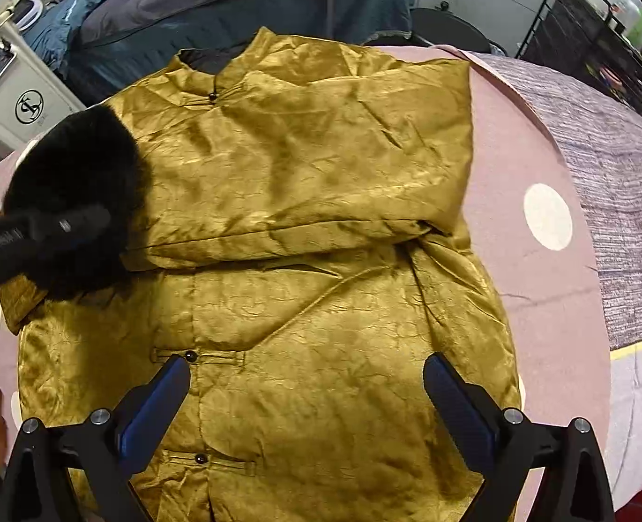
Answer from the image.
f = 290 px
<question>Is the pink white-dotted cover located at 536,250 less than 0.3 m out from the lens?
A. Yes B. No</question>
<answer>A</answer>
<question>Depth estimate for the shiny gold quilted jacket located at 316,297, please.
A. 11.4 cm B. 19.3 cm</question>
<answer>B</answer>
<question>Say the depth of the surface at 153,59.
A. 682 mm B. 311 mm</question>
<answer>A</answer>
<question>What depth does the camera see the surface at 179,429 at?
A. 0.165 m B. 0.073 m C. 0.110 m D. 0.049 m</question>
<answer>A</answer>
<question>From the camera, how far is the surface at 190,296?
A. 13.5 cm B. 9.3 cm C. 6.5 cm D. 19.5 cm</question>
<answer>D</answer>
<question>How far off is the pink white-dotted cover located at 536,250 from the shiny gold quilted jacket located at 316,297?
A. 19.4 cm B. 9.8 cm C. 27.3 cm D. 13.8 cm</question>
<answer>A</answer>
